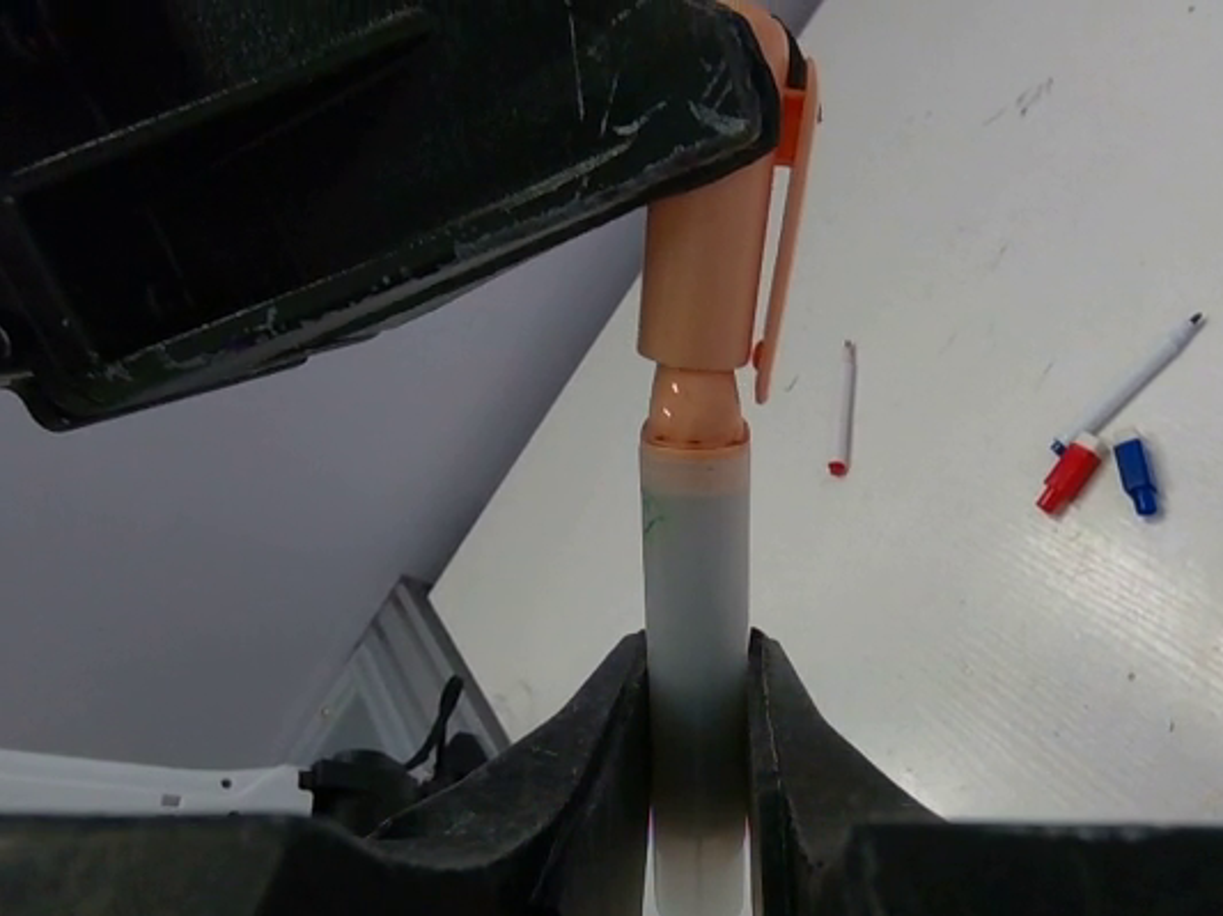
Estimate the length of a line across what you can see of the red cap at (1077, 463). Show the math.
True size ~ 4.1 cm
Edge pixels: (1047, 510), (1096, 436)
Size in pixels = sqrt((1096 - 1047)**2 + (510 - 436)**2) = 89 px
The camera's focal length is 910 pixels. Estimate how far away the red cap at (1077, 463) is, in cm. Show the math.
Distance = focal length * true size / size in pixels = 910 * 4.1 / 89 = 41.9 cm
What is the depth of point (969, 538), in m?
0.453
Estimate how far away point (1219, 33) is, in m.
0.459
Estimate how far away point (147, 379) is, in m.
0.103
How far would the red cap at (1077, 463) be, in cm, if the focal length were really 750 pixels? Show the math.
Distance = focal length * true size / size in pixels = 750 * 4.1 / 89 = 34.6 cm
